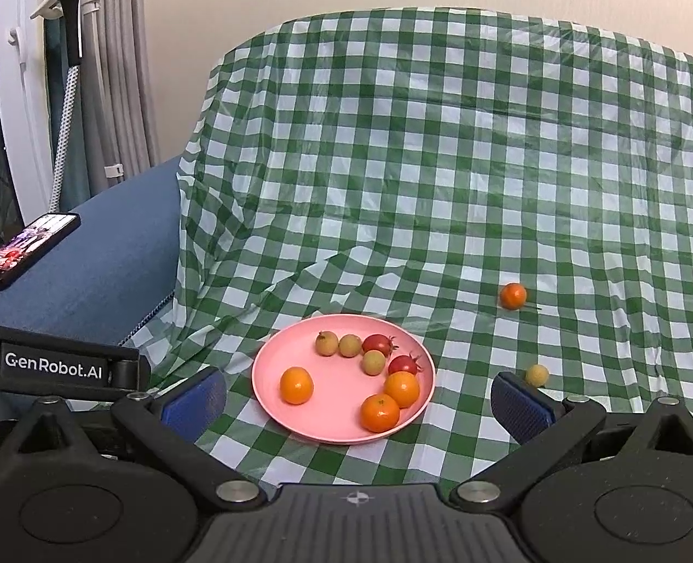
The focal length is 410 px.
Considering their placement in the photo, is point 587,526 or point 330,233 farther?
point 330,233

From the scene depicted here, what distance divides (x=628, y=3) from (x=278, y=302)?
0.943 meters

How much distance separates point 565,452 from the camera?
0.064 meters

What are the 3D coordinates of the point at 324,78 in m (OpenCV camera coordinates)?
(-0.043, -0.379, 0.698)

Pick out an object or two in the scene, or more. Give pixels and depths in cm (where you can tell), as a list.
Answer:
- cable (73, 74)
- cloth (527, 156): 64.4 cm
- pink plate (330, 402): 41.8 cm

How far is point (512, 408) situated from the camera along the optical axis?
0.357ft

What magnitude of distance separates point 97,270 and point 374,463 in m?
0.365

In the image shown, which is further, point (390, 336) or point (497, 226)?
point (497, 226)

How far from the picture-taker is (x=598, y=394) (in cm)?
40.2

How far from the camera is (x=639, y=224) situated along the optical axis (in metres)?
0.570

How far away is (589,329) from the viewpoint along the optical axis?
1.641ft

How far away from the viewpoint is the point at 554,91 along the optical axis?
611 millimetres

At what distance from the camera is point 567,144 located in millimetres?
624

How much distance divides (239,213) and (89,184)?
510 millimetres

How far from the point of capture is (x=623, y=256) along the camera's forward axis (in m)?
0.558

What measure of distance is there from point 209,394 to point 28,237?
441 mm

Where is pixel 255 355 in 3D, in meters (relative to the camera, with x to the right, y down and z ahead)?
(-0.109, 0.088, 0.477)

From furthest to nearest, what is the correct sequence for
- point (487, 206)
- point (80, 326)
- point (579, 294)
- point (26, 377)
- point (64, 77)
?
point (64, 77)
point (487, 206)
point (579, 294)
point (80, 326)
point (26, 377)
